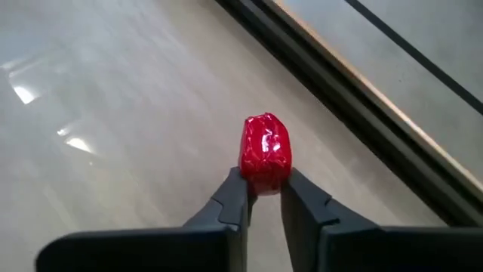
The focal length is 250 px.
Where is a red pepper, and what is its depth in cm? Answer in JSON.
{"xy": [266, 152], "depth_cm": 9.7}
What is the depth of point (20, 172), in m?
0.126
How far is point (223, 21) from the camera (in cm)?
18.0
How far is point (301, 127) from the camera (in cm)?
15.8
